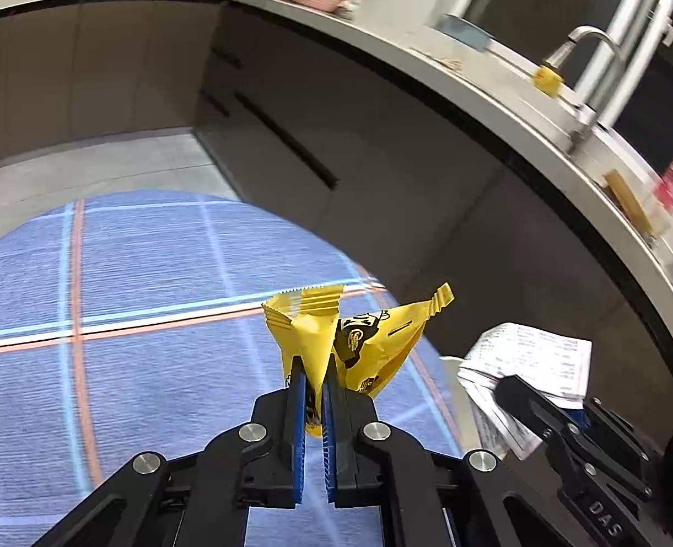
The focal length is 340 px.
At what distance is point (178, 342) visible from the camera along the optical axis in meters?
0.27

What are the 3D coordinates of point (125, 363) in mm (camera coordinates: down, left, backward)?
(73, 172, -232)

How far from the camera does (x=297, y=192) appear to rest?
103.6 centimetres

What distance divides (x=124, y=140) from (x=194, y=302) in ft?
4.93

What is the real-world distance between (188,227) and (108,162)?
123.3 cm

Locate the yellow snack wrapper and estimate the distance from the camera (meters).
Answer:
(349, 340), 0.125 meters

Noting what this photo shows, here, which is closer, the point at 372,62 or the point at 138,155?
the point at 372,62

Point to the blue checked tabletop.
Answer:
(46,384)

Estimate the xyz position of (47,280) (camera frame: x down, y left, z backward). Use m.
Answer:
(0.004, 0.277, -0.238)

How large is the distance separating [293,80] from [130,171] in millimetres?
806

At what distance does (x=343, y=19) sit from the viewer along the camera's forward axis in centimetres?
126.3

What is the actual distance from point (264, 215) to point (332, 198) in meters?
0.53

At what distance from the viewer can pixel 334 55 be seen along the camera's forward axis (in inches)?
30.50

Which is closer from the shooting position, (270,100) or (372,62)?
(372,62)

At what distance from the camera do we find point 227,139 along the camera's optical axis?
50.79 inches

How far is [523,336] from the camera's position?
0.17m

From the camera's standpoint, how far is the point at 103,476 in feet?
0.54

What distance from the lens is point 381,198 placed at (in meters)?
0.81

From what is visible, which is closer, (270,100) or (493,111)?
(493,111)
